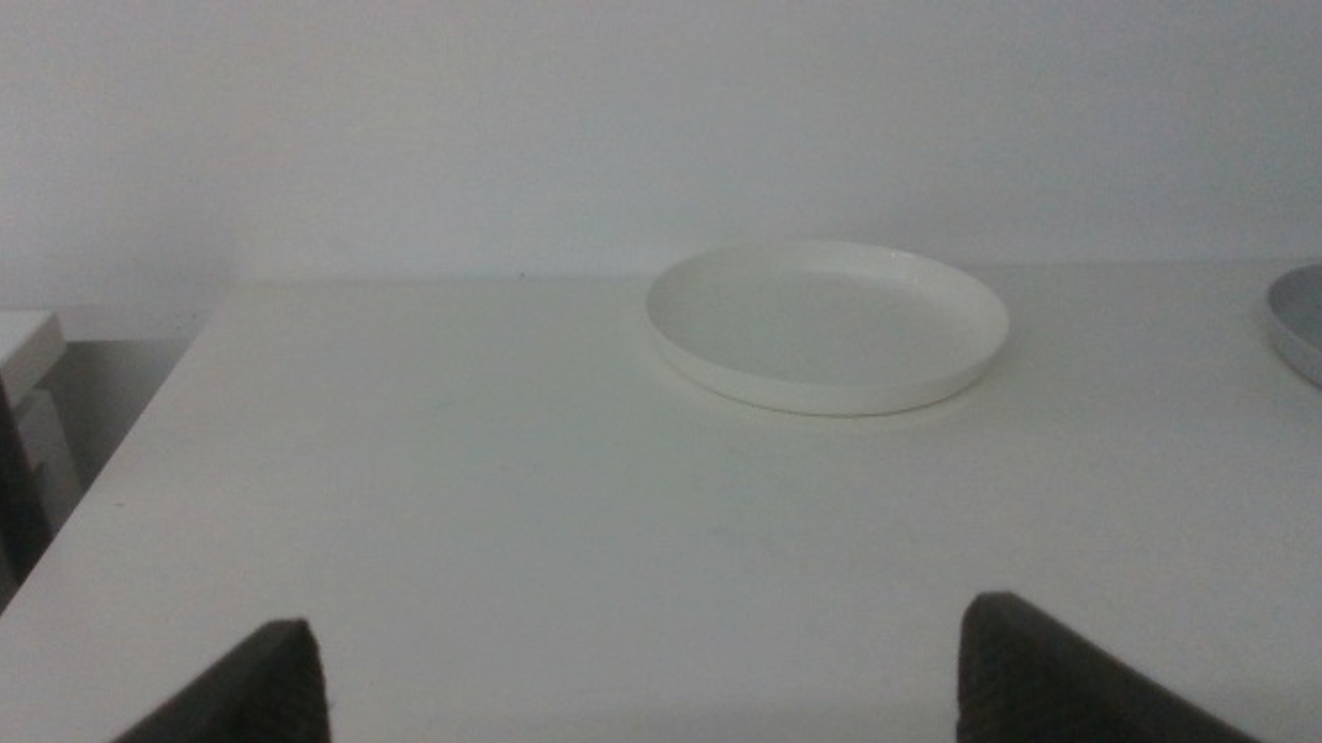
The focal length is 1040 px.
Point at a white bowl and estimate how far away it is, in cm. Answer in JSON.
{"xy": [810, 325], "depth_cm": 56.4}
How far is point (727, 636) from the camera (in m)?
0.356
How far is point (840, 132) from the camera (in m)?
0.599
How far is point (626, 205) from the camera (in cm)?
61.9
